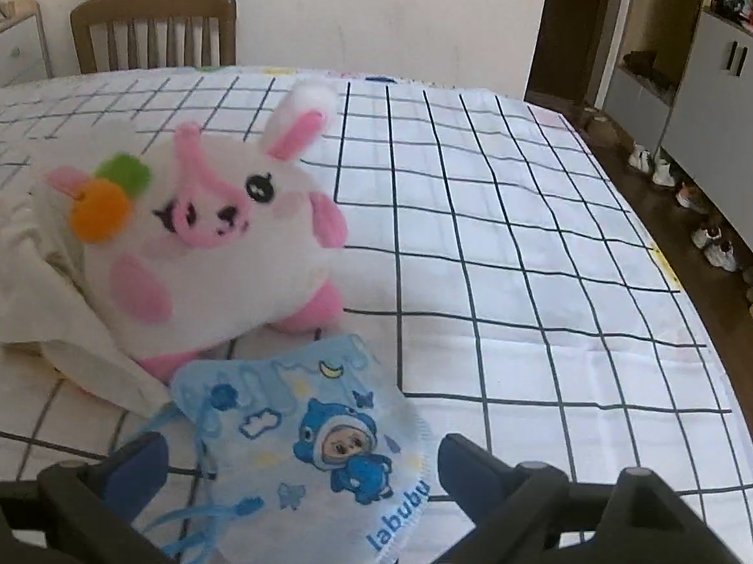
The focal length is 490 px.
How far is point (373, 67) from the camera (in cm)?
107.1
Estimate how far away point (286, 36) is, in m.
1.019
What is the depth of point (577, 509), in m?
0.078
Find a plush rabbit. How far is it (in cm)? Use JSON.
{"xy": [210, 237], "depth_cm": 16.2}
